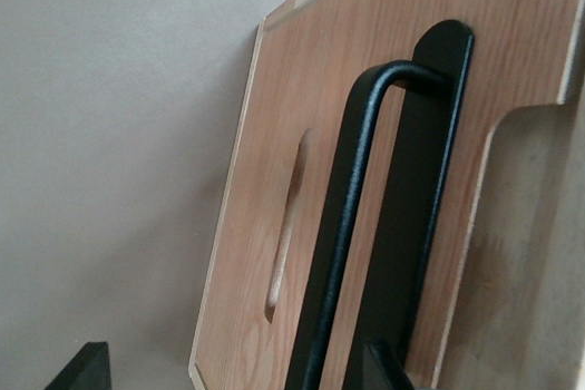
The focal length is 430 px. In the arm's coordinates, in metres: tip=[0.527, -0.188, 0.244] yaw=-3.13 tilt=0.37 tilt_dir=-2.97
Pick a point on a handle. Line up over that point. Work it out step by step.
Handle: at (435, 75)
Spot straight below the gripper: (157, 221)
Gap right in the picture ~ 0.066 m
Gap up in the picture ~ 0.092 m
Picture right, in the arm's axes = (cos(yaw), sin(yaw)) = (cos(-3.13), sin(-3.13)) = (-1.000, -0.012)
Picture up, in the arm's axes = (-sin(yaw), cos(yaw)) = (0.012, -1.000)
Move = gap right * picture right + gap up * picture up = 0.066 * (-1.000, -0.012) + 0.092 * (0.012, -1.000) = (-0.065, -0.093) m
Goal = tip + move = (0.527, -0.188) + (-0.065, -0.093) = (0.462, -0.281) m
Distance to move = sqrt((-0.065)**2 + (-0.093)**2) = 0.113 m
Already lined up (within 0.02 m)? 0.113 >= 0.02, so no
